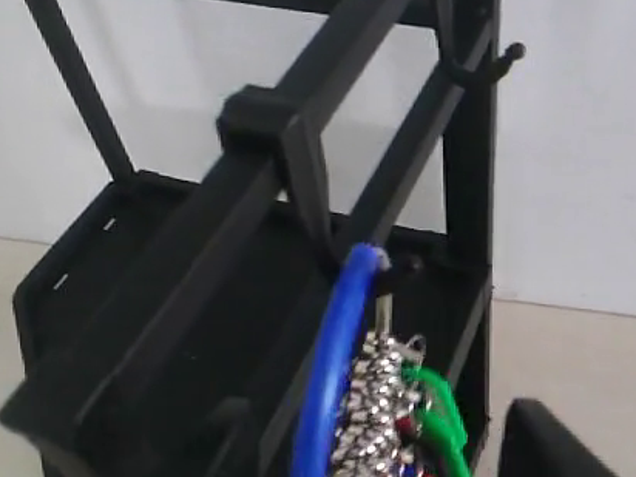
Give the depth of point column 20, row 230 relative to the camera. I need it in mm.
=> 671 mm.
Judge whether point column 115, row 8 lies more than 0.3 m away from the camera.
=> Yes.
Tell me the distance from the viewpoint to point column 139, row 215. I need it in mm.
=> 442 mm.
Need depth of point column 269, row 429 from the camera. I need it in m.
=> 0.170 m.
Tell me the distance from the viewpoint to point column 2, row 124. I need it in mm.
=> 571 mm.
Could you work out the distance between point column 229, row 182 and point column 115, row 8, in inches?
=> 14.8 in.
